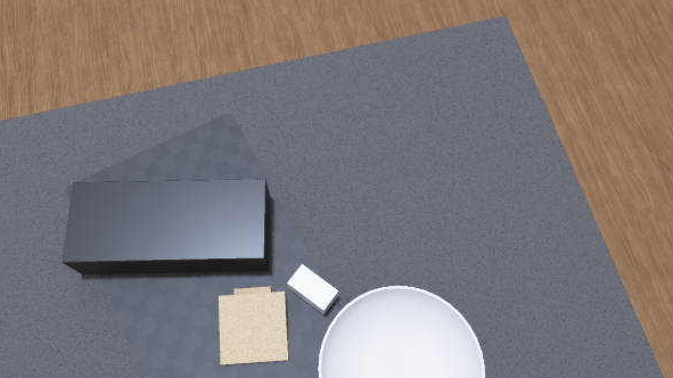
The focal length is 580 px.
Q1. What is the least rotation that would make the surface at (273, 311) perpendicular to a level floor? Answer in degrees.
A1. 80°

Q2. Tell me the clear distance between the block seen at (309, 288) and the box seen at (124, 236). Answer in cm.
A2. 4 cm

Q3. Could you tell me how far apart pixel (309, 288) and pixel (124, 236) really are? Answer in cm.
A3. 24 cm

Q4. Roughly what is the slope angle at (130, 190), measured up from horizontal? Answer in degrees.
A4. 0°

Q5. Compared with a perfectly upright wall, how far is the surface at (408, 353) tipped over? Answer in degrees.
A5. 90°

